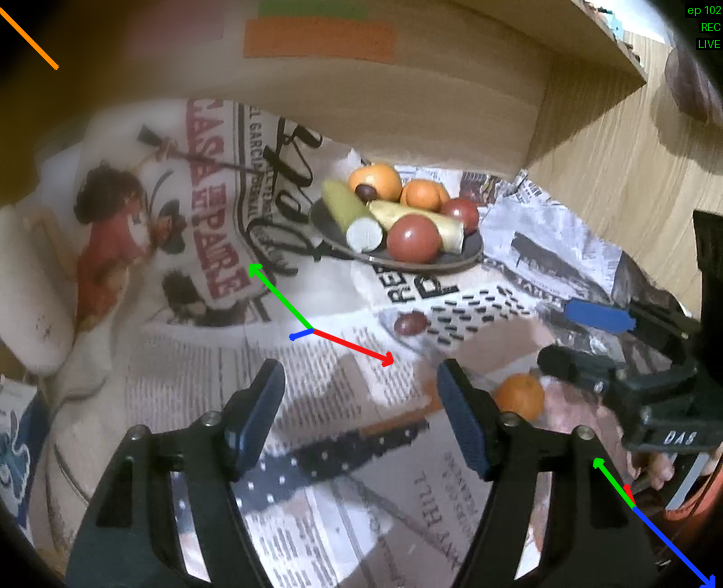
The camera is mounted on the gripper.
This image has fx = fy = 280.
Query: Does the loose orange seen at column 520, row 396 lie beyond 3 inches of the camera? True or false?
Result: true
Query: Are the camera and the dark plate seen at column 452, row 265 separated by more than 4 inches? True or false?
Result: true
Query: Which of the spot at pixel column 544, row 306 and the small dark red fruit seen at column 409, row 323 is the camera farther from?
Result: the spot at pixel column 544, row 306
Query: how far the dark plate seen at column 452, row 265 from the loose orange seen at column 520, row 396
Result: 5.2 inches
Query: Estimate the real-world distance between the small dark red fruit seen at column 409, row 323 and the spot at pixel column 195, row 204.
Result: 9.2 inches
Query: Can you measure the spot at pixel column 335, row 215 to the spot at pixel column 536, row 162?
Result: 17.5 inches
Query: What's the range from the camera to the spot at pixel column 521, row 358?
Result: 7.6 inches
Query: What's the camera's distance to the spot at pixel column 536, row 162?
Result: 16.8 inches
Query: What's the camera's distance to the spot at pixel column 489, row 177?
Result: 18.4 inches
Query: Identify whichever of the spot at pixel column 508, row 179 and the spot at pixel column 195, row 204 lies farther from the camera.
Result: the spot at pixel column 508, row 179
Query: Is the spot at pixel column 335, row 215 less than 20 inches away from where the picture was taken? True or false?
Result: true
